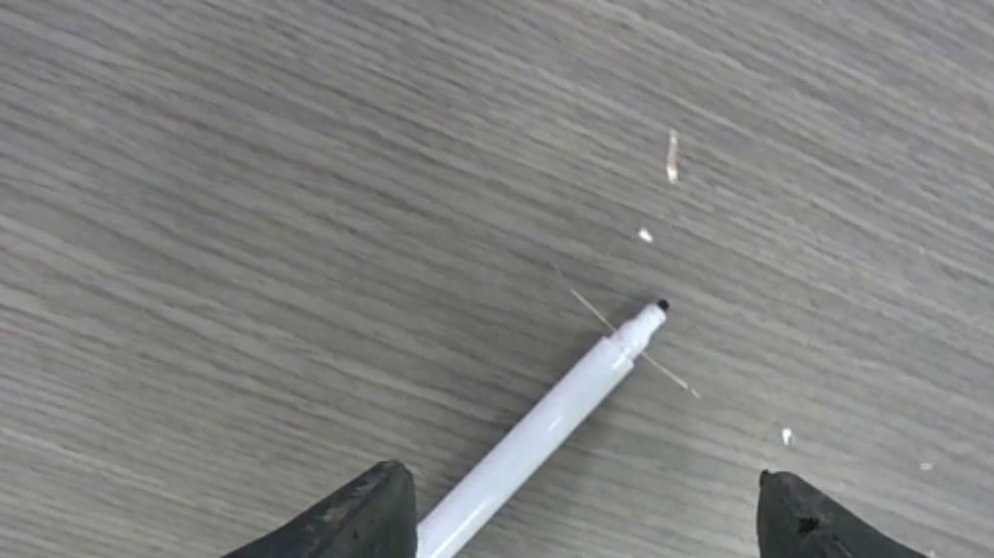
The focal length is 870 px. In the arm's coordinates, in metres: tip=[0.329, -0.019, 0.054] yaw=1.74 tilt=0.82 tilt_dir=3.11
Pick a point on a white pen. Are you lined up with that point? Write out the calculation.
White pen: at (589, 379)
Going straight down, the gripper lands at: (552, 456)
Offset right in the image: about 0.008 m
Offset up in the image: about 0.016 m
Image right, in the arm's axes = (cos(yaw), sin(yaw)) = (cos(1.74), sin(1.74)) = (-0.168, 0.986)
Image up, in the arm's axes = (-sin(yaw), cos(yaw)) = (-0.986, -0.168)
Move = offset right * image right + offset up * image up = 0.008 * (-0.168, 0.986) + 0.016 * (-0.986, -0.168) = (-0.017, 0.005) m
Target = tip + move = (0.329, -0.019) + (-0.017, 0.005) = (0.312, -0.014) m
Distance to move = sqrt((-0.017)^2 + 0.005^2) = 0.018 m
Lined up (within 0.02 m)? 0.018 < 0.02, so yes
